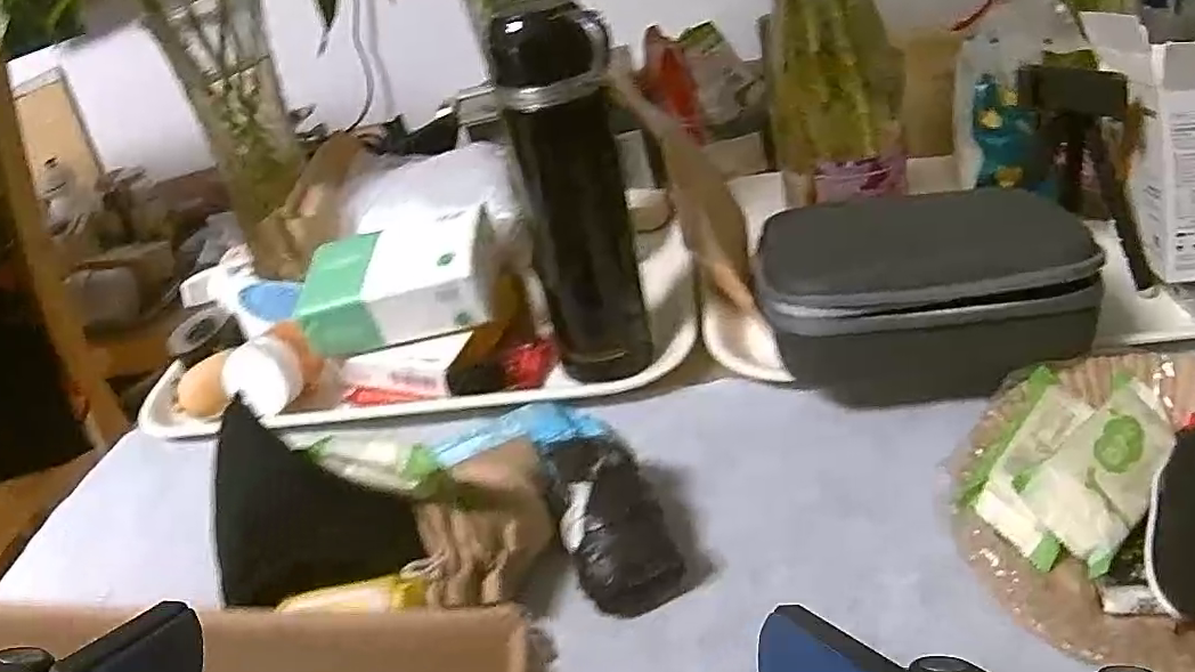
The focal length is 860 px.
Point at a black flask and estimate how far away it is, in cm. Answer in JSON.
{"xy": [550, 51], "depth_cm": 42.8}
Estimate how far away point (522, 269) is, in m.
0.59
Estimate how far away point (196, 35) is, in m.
0.61
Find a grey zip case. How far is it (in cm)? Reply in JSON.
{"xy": [936, 294], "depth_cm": 39.6}
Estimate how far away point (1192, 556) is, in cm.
26.8
